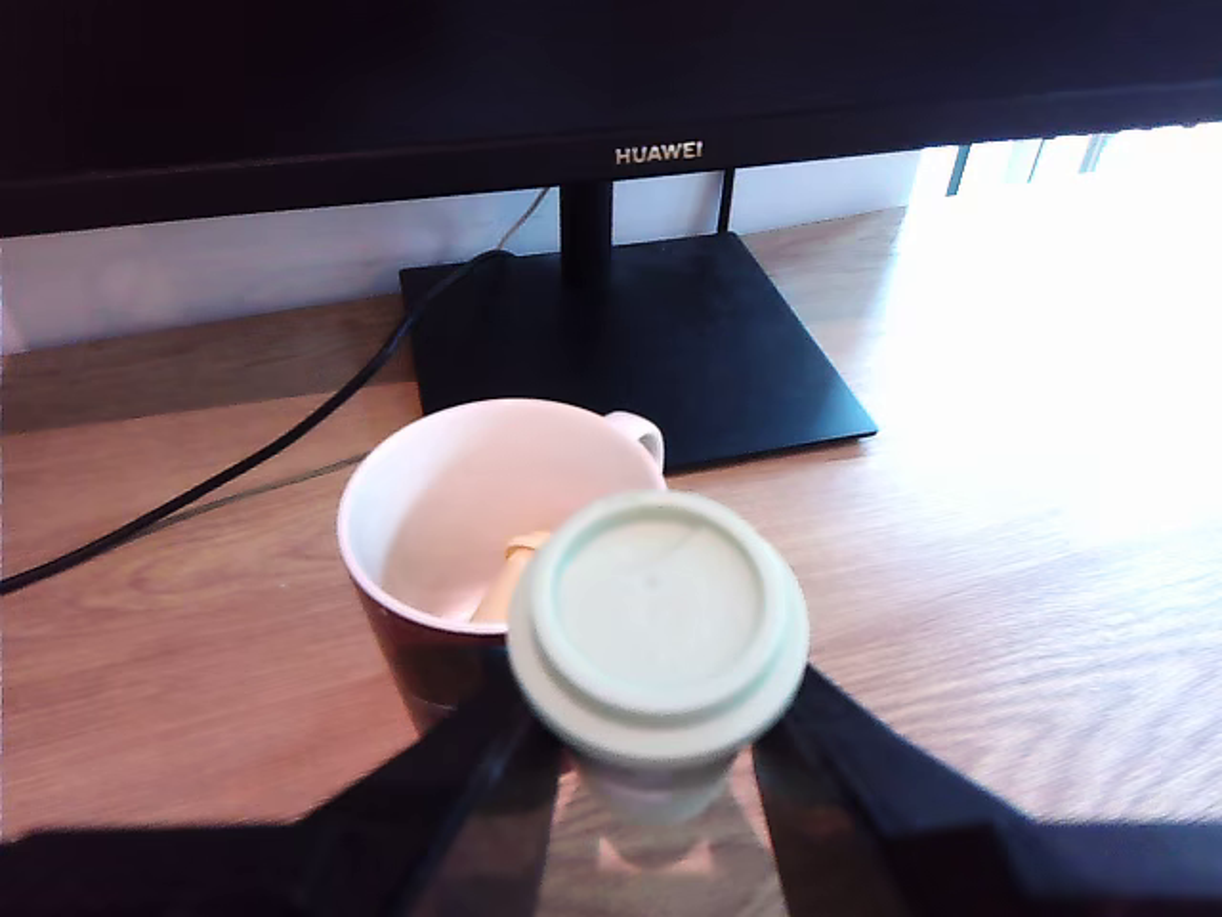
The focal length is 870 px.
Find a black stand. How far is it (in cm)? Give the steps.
Location: (640, 333)
Edge pixels: (460, 283), (838, 372)
Span in pixels = sqrt((838 - 460)^2 + (372 - 283)^2) = 388 px
Actual span: about 19.0 cm
Distance = focal length * actual span / span in pixels = 870 * 19.0 / 388 = 42.6 cm
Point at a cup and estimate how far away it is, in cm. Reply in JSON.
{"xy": [478, 511], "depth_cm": 26.3}
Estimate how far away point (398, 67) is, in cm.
26.4
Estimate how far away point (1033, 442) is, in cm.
36.2
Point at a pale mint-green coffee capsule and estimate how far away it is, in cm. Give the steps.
Location: (659, 627)
Edge pixels: (547, 541), (760, 736)
Span in pixels = sqrt((760 - 547)^2 + (736 - 541)^2) = 289 px
Actual span: about 3.3 cm
Distance = focal length * actual span / span in pixels = 870 * 3.3 / 289 = 9.9 cm
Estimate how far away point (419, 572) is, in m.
0.255
